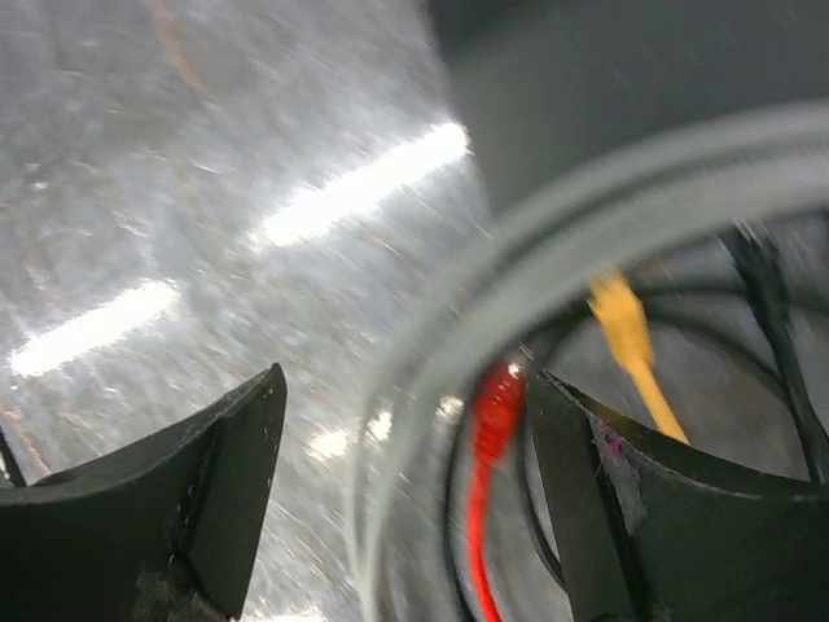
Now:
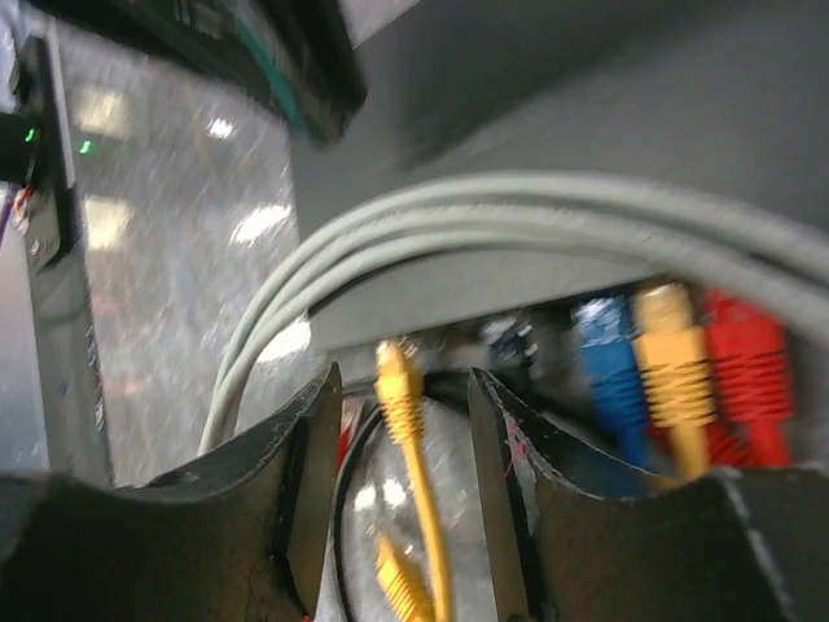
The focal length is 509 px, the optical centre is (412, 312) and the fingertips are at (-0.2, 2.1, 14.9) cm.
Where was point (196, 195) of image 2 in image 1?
[178, 127]
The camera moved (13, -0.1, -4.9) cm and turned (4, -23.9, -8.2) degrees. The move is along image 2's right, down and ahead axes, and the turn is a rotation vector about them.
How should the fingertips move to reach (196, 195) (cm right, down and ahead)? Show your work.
In image 1: (178, 127)
Lens distortion: small
Corrected for the turn = (178, 127) rotated by (-4, 23.9, 8.2) degrees = (429, 166)
Shift in x = 429 - 196 = 233 px
Pixels from centre = 429 - 412 = 17 px
Depth = (focal length * move right - pixels from centre * move ahead) / shift = (509 * 13 - 17 * (-4.9)) / 233 = (6617 - (-83.3)) / 233 = 6700.3 / 233 = 28.8 cm
Right of the camera = (x - centre x) * depth / focal length = (196 - 412) * 28.8 / 509 = -12.2 cm
Down from the camera = (y - centre y) * depth / focal length = (195 - 312) * 28.8 / 509 = -6.6 cm
Offset = (right, down, depth) - fingertips = (-12.2, -6.6, 28.8) - (-0.2, 2.1, 14.9) = (-12.0, -8.7, 13.9) cm
Would the fingertips close on that exact spot? no
